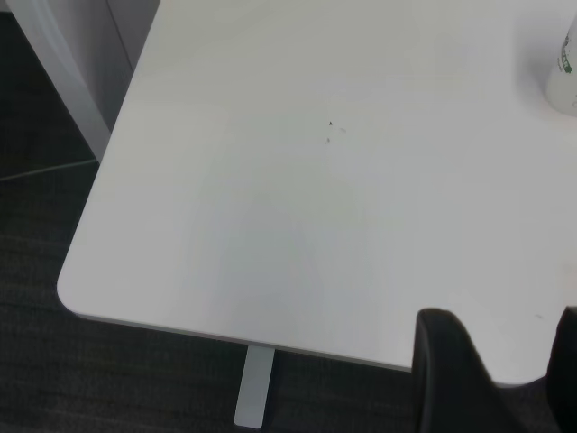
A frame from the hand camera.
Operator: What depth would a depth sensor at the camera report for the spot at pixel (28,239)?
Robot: 1.57 m.
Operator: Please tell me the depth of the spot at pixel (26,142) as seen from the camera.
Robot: 1.73 m.
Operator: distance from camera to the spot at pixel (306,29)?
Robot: 0.63 m.
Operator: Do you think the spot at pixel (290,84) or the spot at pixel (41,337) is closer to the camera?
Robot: The spot at pixel (290,84).
